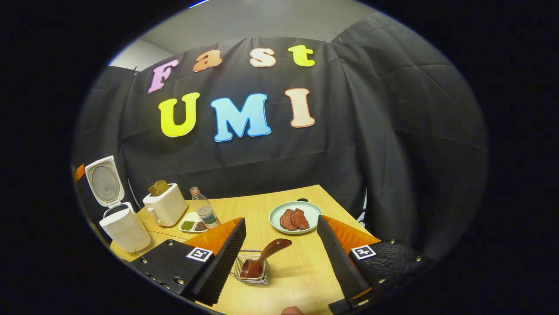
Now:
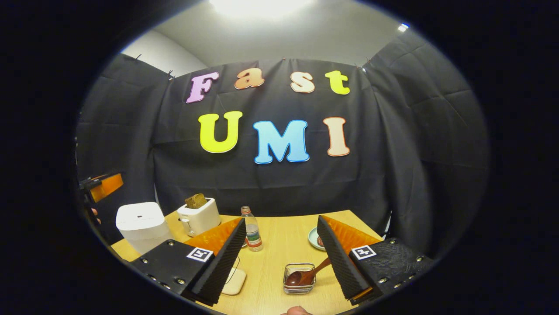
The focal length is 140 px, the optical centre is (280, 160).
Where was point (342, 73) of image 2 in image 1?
[307, 47]
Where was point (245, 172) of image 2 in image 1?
[207, 152]
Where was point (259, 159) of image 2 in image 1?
[219, 136]
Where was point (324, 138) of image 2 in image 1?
[286, 110]
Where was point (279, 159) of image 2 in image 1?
[239, 135]
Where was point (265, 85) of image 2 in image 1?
[223, 64]
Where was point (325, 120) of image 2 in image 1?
[286, 92]
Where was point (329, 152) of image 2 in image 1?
[292, 123]
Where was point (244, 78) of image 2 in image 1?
[202, 61]
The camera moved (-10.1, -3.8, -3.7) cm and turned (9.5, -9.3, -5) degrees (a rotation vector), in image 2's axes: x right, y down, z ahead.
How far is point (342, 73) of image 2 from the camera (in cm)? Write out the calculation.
In image 1: (307, 47)
Lens distortion: too large to triangulate
Depth by eye ≈ 92.3 cm
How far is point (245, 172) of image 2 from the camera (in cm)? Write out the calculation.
In image 1: (207, 152)
Lens distortion: too large to triangulate
Depth by eye ≈ 90.6 cm
